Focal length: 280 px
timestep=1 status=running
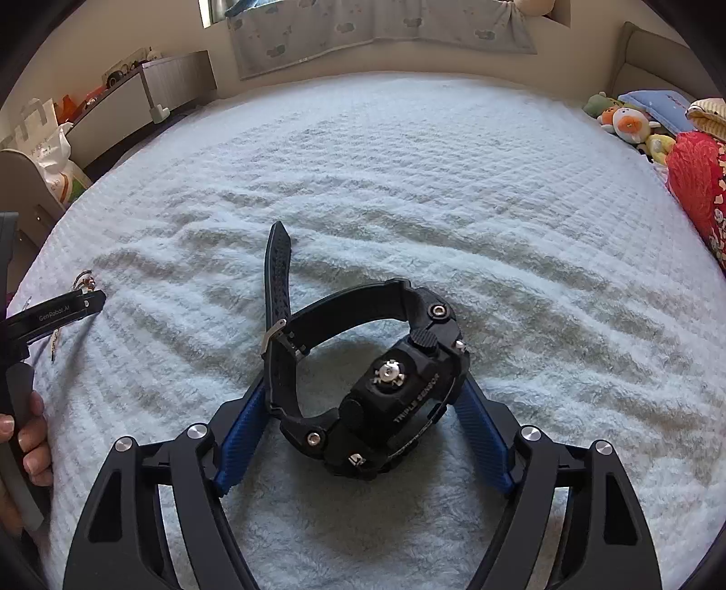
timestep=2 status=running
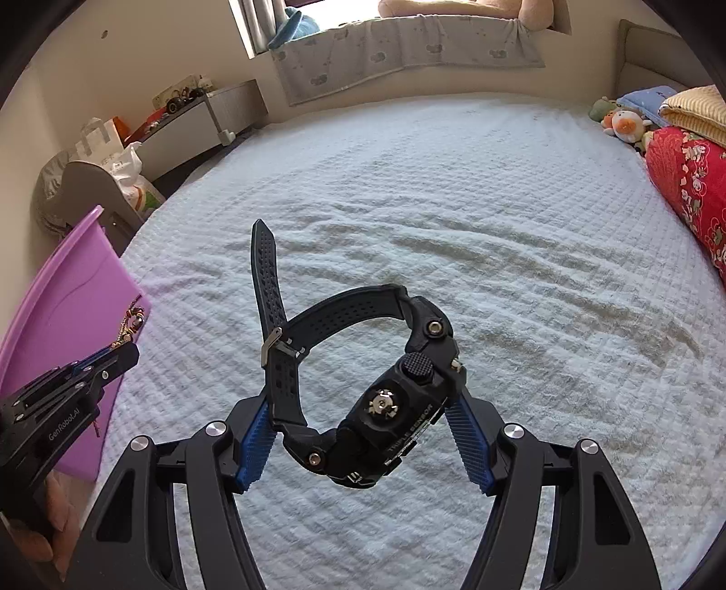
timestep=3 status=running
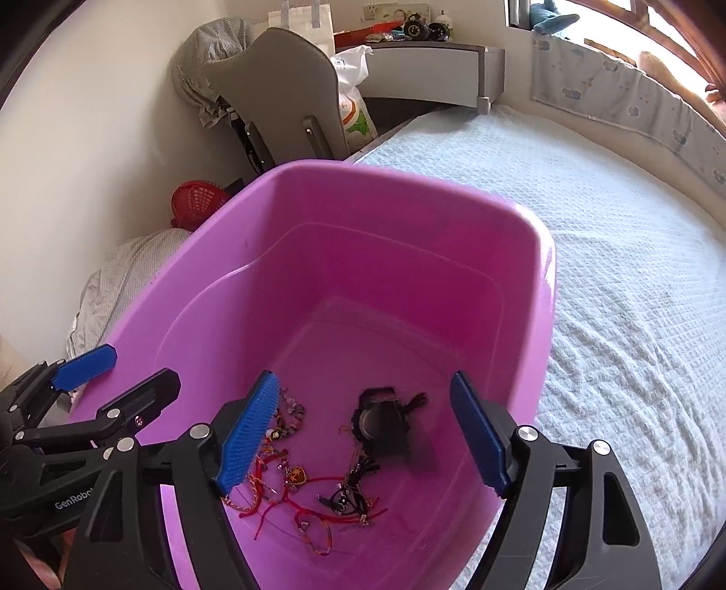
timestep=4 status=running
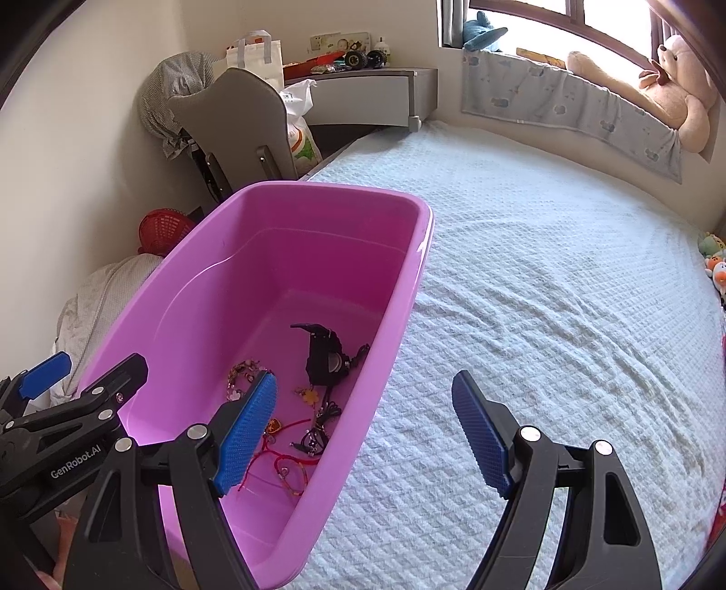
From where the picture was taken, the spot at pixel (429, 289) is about 43.1 cm away.
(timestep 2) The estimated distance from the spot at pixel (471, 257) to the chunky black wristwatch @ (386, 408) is 23.1 cm.
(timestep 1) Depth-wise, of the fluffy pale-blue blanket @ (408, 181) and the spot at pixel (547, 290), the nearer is the spot at pixel (547, 290).
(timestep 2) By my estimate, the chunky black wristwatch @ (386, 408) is 8.4 cm from the camera.
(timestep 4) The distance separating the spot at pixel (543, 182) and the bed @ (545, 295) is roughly 50.7 cm.
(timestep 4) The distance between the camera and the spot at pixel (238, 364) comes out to 36.4 cm.
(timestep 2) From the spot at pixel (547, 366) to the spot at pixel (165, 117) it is 135.1 cm.
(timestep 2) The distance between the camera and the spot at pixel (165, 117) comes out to 69.8 cm.
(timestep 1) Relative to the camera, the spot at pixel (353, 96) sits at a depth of 43.0 cm.
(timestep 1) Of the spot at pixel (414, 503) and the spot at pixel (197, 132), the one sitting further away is the spot at pixel (197, 132).
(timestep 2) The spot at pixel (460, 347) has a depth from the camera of 21.3 cm.
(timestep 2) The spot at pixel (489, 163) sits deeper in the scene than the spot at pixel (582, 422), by 25.9 cm.
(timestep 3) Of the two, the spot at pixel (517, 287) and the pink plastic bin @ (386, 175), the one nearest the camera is the spot at pixel (517, 287).
